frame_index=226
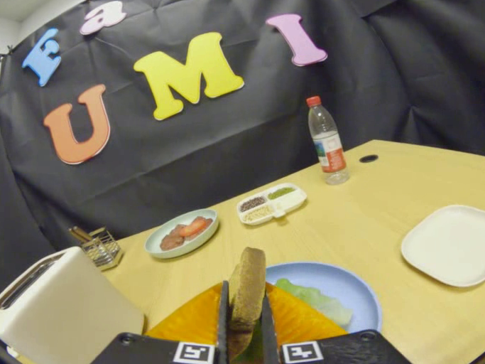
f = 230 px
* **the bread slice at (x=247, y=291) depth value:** 108 mm.
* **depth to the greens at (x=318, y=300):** 191 mm.
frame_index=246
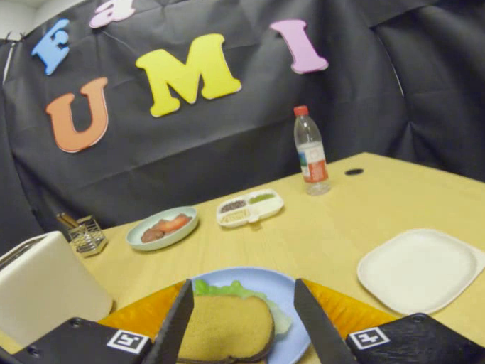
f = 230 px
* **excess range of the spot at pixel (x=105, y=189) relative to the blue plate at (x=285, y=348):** 656 mm.
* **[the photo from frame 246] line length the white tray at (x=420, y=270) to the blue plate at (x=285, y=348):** 185 mm.
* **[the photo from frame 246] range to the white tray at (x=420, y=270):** 190 mm.
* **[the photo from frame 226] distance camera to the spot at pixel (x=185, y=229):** 552 mm.
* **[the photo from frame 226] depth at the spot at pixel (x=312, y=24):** 715 mm.
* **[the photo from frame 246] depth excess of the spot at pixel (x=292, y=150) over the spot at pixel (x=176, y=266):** 469 mm.
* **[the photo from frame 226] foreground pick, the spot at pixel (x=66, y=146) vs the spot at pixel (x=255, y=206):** The spot at pixel (x=255, y=206).
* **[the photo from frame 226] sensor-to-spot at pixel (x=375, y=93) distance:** 798 mm.
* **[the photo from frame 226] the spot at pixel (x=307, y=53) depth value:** 755 mm.
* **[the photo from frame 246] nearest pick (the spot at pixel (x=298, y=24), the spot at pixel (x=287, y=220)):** The spot at pixel (x=287, y=220).
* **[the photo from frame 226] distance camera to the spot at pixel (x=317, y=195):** 523 mm.
